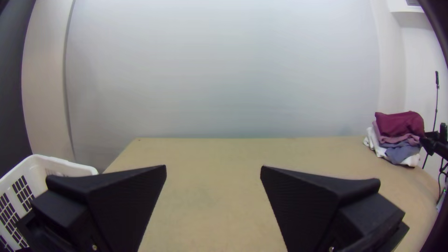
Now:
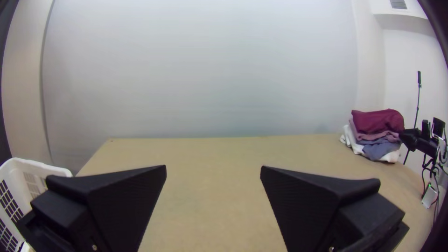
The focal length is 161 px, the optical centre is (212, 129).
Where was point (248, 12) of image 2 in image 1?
[272, 13]
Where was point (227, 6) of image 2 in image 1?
[251, 7]
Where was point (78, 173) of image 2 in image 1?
[105, 171]
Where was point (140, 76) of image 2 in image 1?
[167, 77]
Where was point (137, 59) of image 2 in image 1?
[164, 60]
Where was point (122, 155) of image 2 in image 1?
[151, 154]
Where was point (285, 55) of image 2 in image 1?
[310, 56]
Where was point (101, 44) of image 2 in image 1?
[126, 44]
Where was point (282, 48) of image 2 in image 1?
[306, 49]
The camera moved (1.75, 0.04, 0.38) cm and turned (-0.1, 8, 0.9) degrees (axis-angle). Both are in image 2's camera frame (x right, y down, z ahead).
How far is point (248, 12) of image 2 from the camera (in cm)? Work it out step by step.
Match in image 1: (272, 13)
Lens distortion: too large to triangulate
Estimated depth ≈ 49.1 cm
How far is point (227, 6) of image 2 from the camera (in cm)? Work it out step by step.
Match in image 1: (251, 7)
Lens distortion: too large to triangulate
Estimated depth ≈ 46.8 cm
